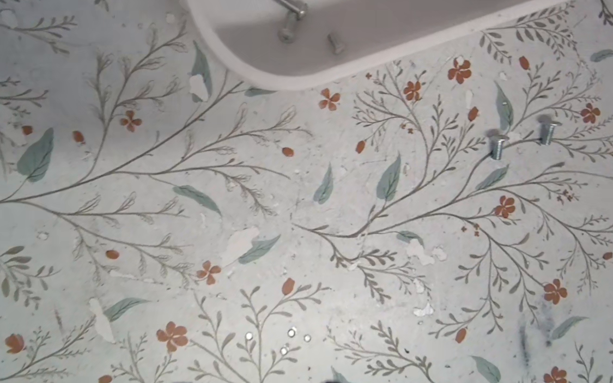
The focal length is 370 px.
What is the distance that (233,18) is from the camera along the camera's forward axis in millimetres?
227

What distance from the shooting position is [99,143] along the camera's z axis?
21.5cm

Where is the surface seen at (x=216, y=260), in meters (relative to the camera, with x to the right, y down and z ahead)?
(-0.061, 0.043, 0.235)

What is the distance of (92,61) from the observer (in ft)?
0.696

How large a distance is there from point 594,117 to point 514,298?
135 millimetres

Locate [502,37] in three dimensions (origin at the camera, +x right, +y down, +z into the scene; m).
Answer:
(0.133, -0.099, 0.272)

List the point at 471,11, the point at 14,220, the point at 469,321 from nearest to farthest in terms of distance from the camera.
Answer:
the point at 14,220
the point at 471,11
the point at 469,321

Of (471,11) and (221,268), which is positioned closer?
(221,268)

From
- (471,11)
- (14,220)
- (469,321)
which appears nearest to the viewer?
(14,220)

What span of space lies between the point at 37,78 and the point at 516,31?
0.315m

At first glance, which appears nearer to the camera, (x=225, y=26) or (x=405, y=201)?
(x=225, y=26)

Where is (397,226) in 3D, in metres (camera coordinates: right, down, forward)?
(0.061, 0.023, 0.264)

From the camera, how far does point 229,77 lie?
23.2cm

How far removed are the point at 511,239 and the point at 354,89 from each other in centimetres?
15.6

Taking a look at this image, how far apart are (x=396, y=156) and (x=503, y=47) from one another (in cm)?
10.3

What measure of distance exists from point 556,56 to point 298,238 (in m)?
0.218

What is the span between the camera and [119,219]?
22.0 centimetres

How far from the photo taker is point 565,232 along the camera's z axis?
29.6 centimetres

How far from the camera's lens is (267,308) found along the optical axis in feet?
0.801

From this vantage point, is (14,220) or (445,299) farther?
(445,299)

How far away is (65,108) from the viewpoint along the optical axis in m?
0.209

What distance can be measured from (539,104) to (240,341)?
26.1cm

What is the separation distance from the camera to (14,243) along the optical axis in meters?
0.207
